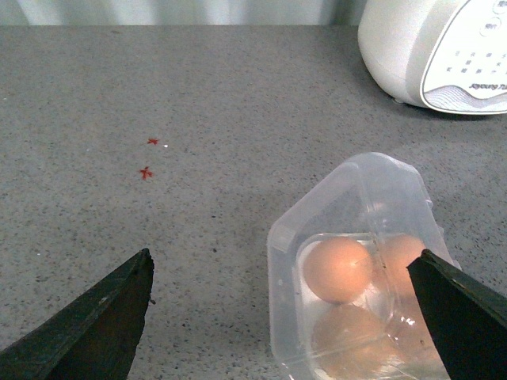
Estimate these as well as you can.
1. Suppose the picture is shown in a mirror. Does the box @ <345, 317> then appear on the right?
no
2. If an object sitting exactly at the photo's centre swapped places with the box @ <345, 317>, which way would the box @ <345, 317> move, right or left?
left
